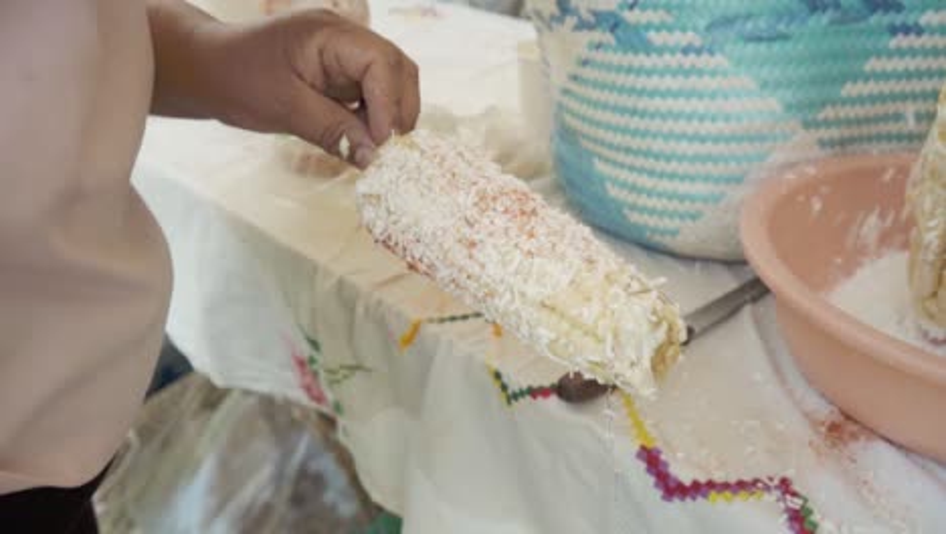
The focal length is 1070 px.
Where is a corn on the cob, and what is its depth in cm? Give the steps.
Pixel: (518, 261)
Endpoints: (372, 164), (672, 363)
Apparent span = √((672 − 372)² + (363 − 164)²) = 360 px
Physical span ≈ 17.5 cm
Depth = focal length × physical span ÷ apparent span = 1070 × 17.5 ÷ 360 = 52.0 cm
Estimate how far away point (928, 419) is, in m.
0.481
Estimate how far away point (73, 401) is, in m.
0.527
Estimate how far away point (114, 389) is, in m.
0.548
